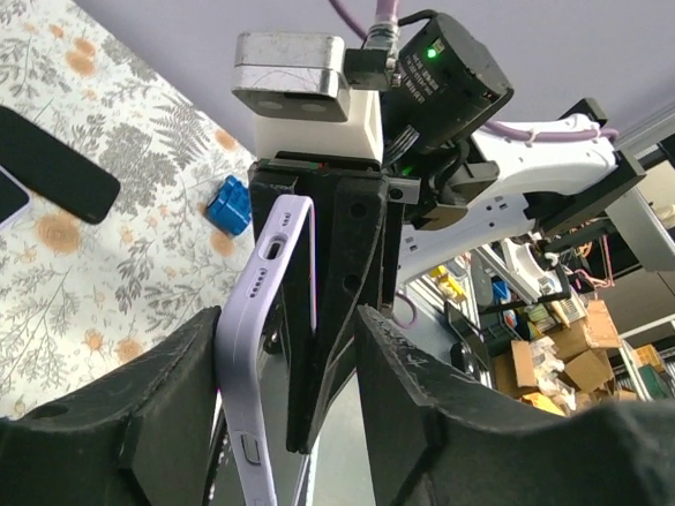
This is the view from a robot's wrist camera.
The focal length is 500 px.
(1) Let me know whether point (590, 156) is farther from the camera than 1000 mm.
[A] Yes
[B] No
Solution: [B]
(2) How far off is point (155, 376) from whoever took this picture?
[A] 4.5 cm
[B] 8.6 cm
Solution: [B]
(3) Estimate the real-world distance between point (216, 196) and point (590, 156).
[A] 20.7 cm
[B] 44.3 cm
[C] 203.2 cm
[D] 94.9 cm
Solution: [B]
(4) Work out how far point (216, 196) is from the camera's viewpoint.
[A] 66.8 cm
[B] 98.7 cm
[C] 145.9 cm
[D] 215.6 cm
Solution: [A]
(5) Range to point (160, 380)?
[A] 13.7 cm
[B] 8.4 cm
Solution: [B]
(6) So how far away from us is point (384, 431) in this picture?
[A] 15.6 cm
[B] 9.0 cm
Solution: [B]
